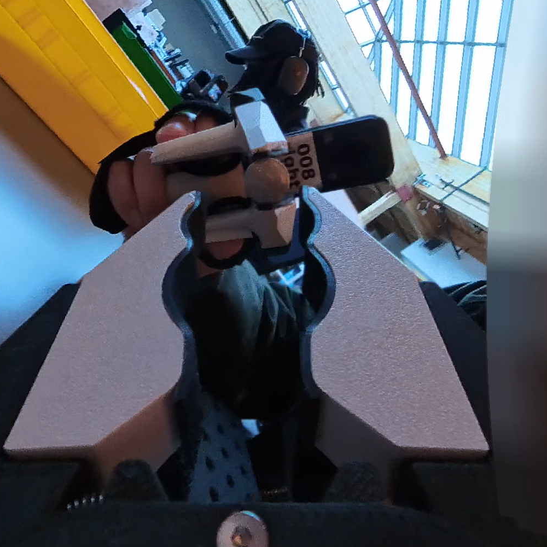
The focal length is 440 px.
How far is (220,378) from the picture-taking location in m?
0.38

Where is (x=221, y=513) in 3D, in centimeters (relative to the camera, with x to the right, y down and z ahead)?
(-0.6, 2.8, 5.5)

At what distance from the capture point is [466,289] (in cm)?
43.5

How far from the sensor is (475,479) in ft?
0.21

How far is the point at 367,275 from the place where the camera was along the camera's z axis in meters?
0.10

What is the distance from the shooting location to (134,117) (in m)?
0.47

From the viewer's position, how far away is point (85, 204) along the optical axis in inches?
16.64

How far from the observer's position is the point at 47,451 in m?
0.07

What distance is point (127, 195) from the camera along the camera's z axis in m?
0.24

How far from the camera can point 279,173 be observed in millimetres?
147
